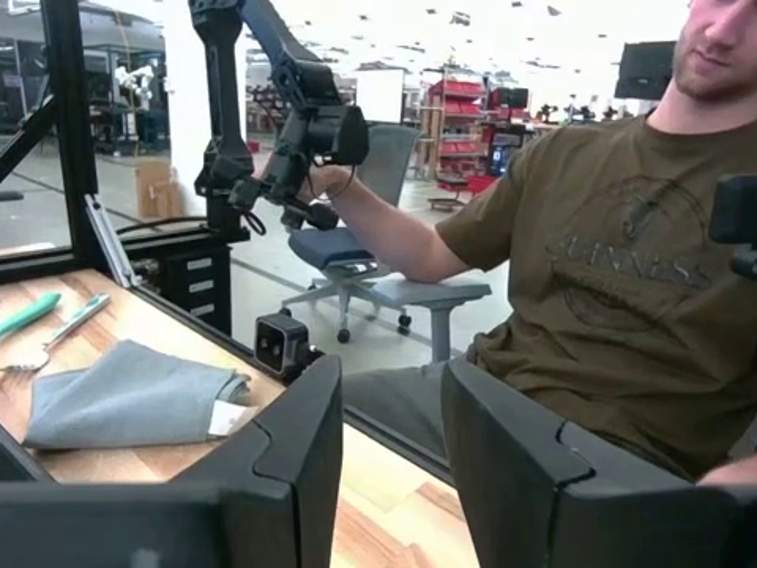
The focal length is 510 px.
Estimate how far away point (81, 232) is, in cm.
73.4
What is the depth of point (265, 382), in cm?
48.6
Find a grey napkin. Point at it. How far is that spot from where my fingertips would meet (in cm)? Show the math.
Where the fingertips would meet: at (393, 378), depth ≈ 11.0 cm
Grey napkin: at (137, 401), depth ≈ 40.5 cm
Forward = object depth − fingertip depth = 40.5 − 11.0 = 29.5 cm
Right of the fingertips ≈ -17.6 cm
Down from the fingertips ≈ 7.1 cm
Distance = √(forward² + right² + down²) = √(29.5² + (-17.6)² + 7.1²) = 35.1 cm
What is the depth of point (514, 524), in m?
0.071
